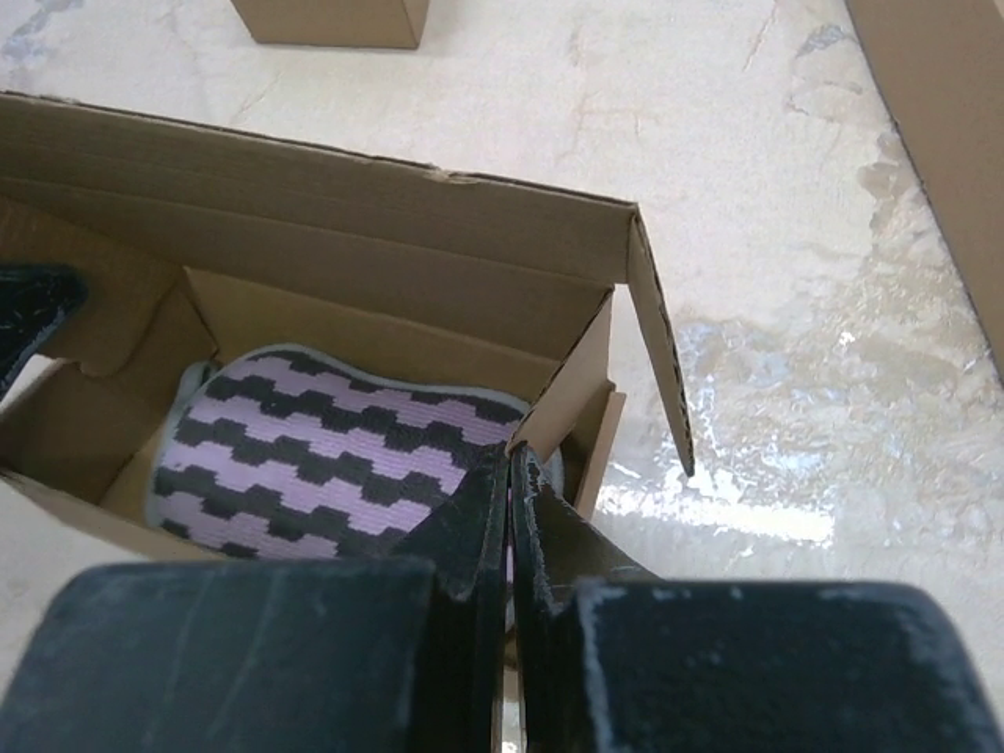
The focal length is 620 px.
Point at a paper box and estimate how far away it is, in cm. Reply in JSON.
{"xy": [287, 30], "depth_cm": 31.6}
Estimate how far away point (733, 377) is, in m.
0.252
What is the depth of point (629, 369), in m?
0.257
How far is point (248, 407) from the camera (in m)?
0.229
